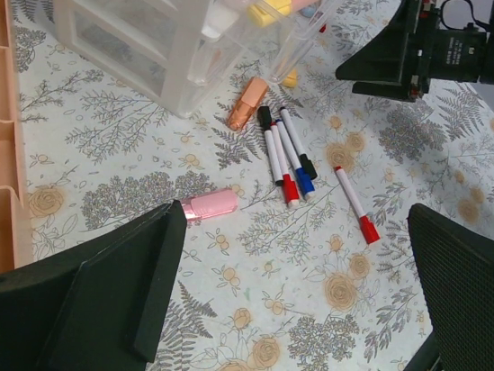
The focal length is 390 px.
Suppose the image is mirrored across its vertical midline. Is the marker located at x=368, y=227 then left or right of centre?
Left.
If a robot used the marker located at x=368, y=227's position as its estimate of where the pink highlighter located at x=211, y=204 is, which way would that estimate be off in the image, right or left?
Right.
